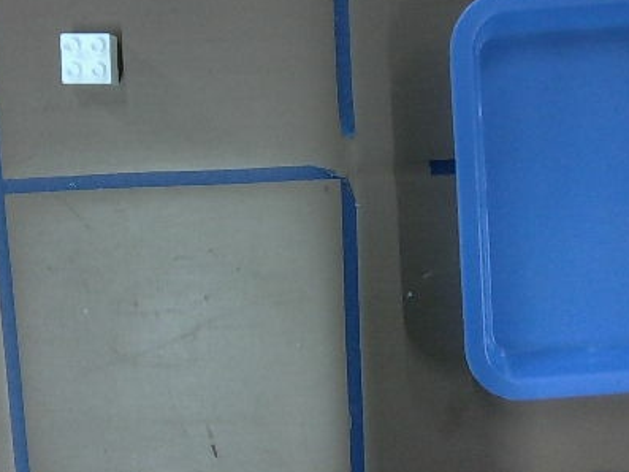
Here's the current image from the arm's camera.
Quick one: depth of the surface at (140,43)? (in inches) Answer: 18.9in.
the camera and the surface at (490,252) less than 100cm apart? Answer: Yep.
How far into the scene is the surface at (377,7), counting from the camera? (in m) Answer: 0.477m.
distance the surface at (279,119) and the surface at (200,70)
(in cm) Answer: 6.2cm.
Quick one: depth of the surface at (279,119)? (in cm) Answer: 48.9cm.
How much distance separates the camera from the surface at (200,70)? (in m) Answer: 0.484m.
